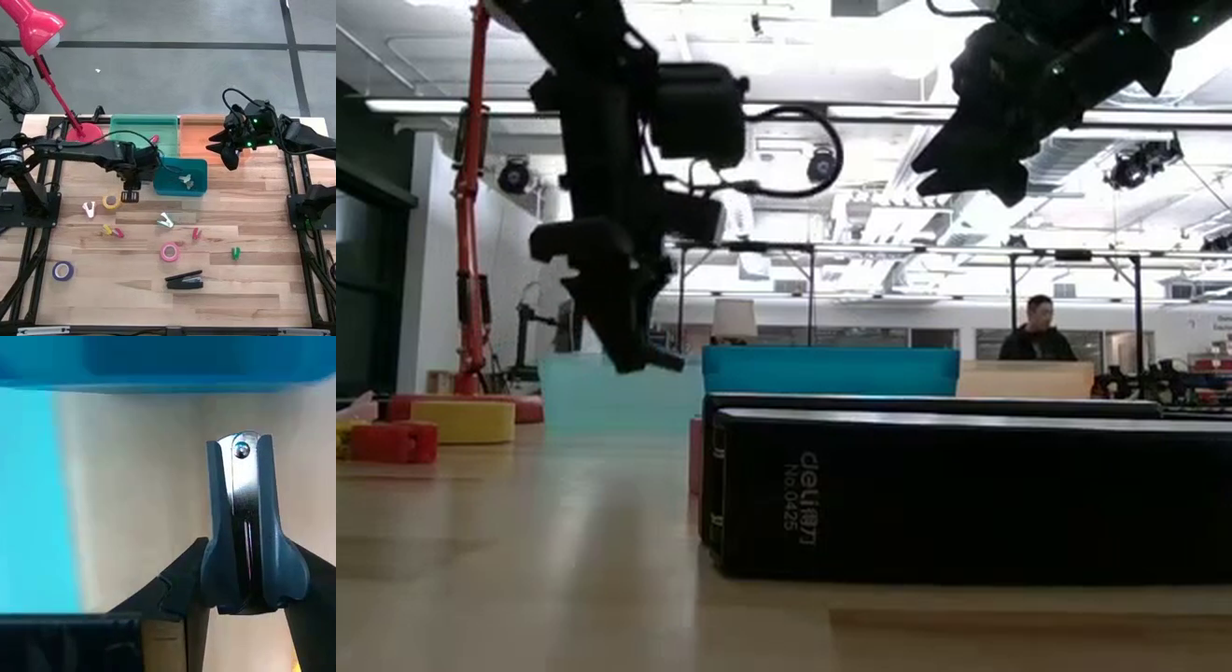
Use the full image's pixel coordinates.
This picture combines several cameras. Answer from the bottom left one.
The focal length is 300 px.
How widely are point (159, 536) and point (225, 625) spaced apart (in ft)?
0.21

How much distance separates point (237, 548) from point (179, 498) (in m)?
0.08

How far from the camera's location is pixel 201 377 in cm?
8.0

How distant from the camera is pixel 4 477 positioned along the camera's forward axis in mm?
186

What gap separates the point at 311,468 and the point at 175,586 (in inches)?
4.02

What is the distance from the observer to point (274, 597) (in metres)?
0.08

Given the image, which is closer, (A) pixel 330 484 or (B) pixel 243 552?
(B) pixel 243 552

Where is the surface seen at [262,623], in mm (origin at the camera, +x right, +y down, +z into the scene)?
(53, 67, 161)

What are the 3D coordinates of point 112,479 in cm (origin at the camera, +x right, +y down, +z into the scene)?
(-2.9, -1.3, 16.8)

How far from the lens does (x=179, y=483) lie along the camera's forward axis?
0.520 ft

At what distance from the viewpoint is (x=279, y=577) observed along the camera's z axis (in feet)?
0.26

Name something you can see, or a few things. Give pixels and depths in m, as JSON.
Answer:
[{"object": "dark grey stapler remover", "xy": [243, 523], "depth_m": 0.083}]

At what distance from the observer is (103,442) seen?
0.542 feet

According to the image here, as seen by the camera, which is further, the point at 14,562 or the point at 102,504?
the point at 14,562

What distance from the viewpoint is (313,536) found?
5.69 inches

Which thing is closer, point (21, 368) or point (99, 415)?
point (21, 368)

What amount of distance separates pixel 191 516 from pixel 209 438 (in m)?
0.04

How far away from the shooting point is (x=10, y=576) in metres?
0.20
